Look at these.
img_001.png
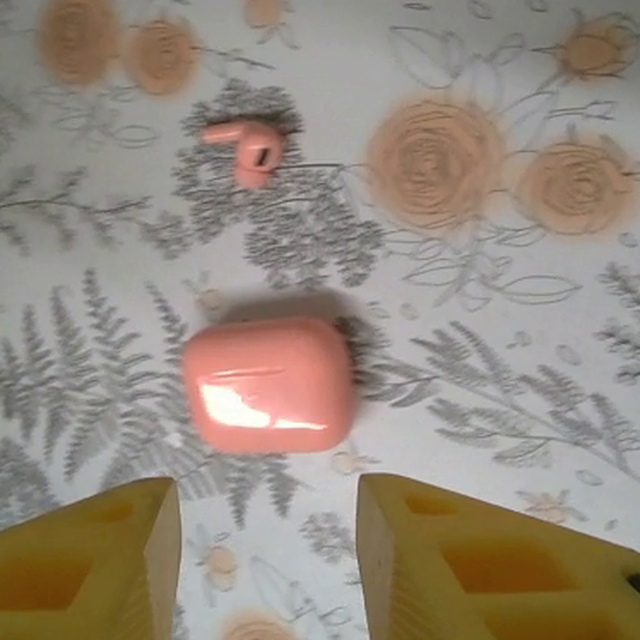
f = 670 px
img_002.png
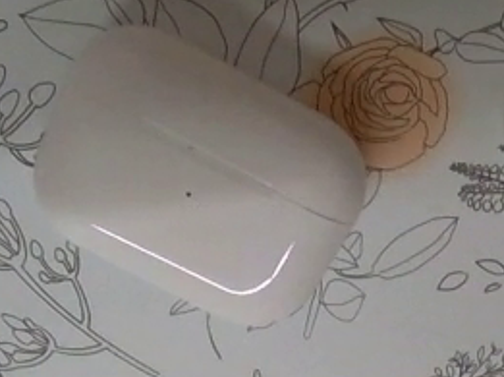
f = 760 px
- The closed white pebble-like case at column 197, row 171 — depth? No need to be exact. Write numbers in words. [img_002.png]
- Fourteen centimetres.
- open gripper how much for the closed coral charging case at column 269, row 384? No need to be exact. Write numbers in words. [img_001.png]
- Six centimetres.
